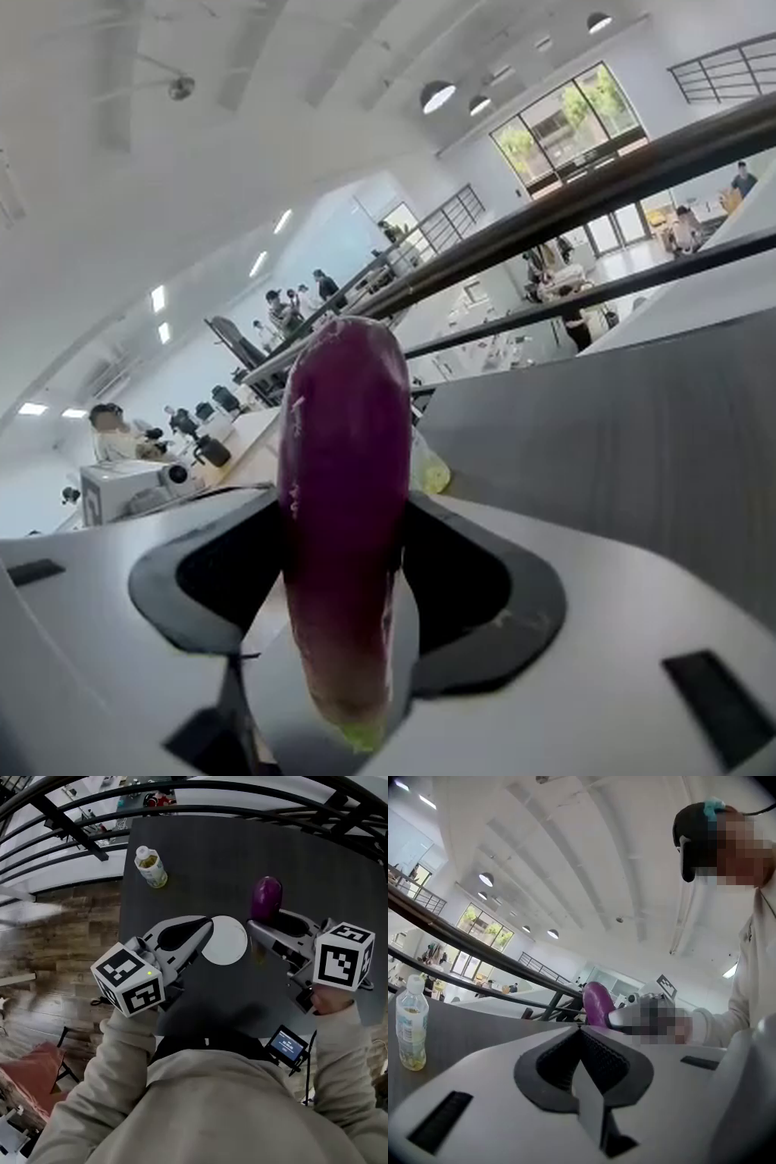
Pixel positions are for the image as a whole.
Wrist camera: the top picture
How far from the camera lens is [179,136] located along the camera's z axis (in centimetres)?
155.2

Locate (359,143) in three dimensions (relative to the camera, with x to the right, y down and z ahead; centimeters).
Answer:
(-31.8, -387.5, 330.1)

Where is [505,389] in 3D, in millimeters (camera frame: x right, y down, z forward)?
(246, 6, 553)

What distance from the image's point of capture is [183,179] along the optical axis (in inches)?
65.18

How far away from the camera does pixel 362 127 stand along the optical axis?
336.8 centimetres

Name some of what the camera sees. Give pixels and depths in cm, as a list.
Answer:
- purple eggplant [347,531]: 7.7 cm

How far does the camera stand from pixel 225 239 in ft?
6.583

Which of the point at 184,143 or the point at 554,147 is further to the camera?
the point at 554,147

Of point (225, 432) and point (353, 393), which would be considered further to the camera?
point (225, 432)

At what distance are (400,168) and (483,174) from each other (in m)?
2.556

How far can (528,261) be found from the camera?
6147 millimetres

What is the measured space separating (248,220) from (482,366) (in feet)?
13.634

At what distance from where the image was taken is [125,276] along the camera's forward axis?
4.604 feet

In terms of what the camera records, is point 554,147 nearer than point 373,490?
No

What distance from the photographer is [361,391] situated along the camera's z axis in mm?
76

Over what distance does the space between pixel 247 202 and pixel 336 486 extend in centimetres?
314.8

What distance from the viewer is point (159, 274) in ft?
5.252

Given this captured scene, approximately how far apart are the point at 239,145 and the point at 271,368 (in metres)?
2.790
